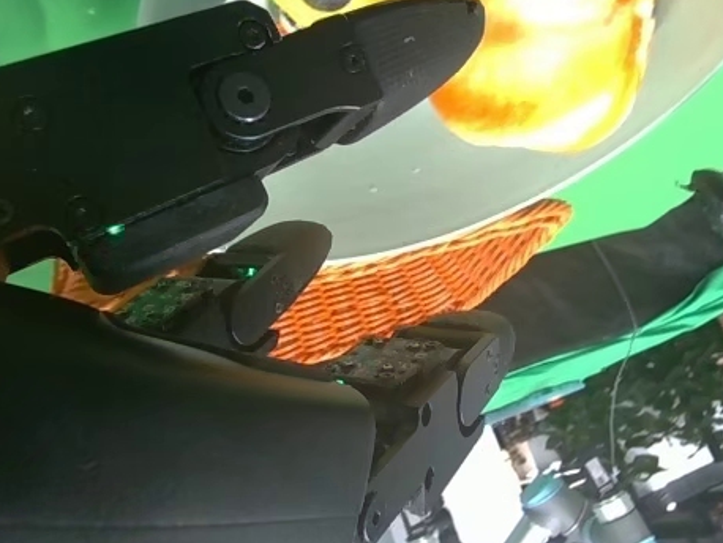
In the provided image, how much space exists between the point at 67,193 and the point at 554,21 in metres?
0.133

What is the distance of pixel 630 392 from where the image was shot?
3953 mm

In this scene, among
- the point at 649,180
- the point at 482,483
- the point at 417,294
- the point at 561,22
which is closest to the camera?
the point at 561,22

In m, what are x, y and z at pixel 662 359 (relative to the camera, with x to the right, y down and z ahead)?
(1.963, 0.571, 3.933)

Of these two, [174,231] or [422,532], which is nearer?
[174,231]

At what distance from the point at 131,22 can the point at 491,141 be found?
5.74 inches

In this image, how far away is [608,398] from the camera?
3.847 meters

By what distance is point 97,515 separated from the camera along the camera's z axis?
0.052 metres

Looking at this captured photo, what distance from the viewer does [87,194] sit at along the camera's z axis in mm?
70

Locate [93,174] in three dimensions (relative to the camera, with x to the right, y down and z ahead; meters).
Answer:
(-0.031, -0.011, 0.071)

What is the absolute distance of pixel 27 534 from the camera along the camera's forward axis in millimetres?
49

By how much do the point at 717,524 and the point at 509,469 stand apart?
3.512 meters

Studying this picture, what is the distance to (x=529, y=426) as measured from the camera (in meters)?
4.343

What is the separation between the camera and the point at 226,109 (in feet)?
0.255

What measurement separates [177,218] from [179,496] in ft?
0.112

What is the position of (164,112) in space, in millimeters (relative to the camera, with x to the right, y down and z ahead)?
(-24, -20, 76)

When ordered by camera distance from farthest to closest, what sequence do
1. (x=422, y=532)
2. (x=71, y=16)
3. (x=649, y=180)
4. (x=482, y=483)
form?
(x=482, y=483)
(x=422, y=532)
(x=649, y=180)
(x=71, y=16)

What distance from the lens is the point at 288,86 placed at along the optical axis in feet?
0.273

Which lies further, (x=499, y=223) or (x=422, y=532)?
(x=422, y=532)

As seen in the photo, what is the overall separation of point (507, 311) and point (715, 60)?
0.804 m

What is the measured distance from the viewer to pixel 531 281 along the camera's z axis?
1017mm

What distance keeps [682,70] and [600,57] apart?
0.087 m

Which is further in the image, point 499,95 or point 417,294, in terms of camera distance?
point 417,294
